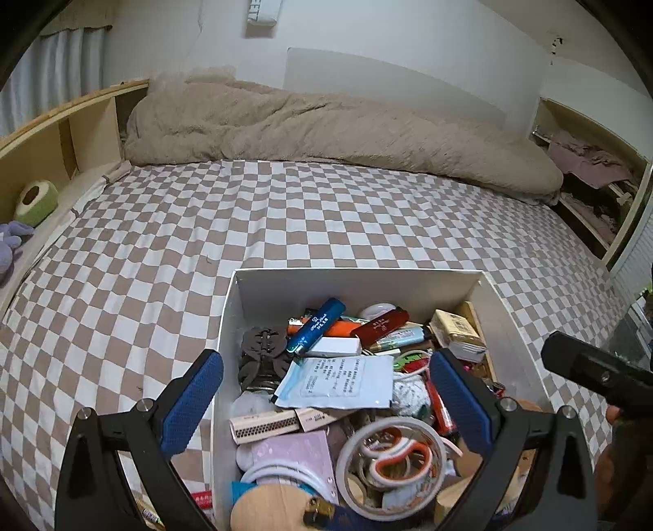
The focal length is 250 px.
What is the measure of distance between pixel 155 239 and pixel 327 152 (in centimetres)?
58.0

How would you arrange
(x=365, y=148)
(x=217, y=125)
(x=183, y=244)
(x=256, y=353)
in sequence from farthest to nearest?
(x=365, y=148)
(x=217, y=125)
(x=183, y=244)
(x=256, y=353)

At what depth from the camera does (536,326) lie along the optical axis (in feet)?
1.230

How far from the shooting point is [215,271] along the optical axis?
15.09 inches

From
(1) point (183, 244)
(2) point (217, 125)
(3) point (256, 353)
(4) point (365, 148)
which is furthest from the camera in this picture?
(4) point (365, 148)

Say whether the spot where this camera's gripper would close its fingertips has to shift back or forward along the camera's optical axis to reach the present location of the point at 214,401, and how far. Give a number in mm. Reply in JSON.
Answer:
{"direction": "forward", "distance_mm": 20}

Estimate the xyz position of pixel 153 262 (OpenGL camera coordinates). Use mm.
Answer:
(-299, 32, -367)

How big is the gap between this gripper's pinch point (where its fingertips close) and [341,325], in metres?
0.143

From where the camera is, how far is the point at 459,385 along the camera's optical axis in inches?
3.12

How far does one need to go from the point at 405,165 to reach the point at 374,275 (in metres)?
0.671

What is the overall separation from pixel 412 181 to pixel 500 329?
0.628 metres

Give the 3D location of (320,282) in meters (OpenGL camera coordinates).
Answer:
(-0.003, -0.003, -0.266)

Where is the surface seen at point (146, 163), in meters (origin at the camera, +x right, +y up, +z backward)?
(-0.577, 0.379, -0.599)

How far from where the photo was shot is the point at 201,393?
0.281ft

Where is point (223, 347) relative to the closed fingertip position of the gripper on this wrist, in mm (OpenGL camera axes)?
(-82, -21, -58)

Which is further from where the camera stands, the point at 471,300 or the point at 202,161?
the point at 202,161

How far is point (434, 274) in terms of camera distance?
0.280m

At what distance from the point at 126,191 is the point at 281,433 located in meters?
0.700

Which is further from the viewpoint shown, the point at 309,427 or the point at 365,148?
the point at 365,148

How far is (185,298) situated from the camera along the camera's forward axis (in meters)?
0.335

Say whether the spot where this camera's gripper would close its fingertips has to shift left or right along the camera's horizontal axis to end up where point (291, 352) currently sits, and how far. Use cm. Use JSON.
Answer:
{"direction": "left", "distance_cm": 3.1}

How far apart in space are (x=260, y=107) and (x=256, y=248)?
1.876 ft

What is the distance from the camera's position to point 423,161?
2.474ft

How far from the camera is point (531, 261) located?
536 millimetres

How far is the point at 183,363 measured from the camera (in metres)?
0.268

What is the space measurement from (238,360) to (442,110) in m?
1.289

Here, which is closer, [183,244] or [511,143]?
[183,244]
